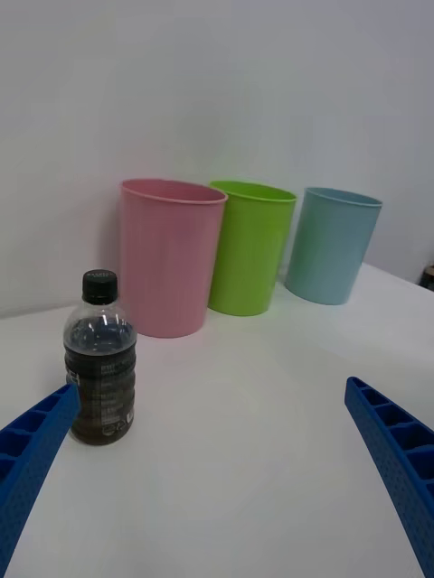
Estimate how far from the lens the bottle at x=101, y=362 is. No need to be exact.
32 centimeters.
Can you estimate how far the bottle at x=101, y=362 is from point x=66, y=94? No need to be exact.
39 centimeters.
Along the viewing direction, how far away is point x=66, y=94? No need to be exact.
49 centimeters.
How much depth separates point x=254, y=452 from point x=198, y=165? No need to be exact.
27 centimeters.
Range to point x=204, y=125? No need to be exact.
63 centimeters.
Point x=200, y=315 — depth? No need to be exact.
59 centimeters.
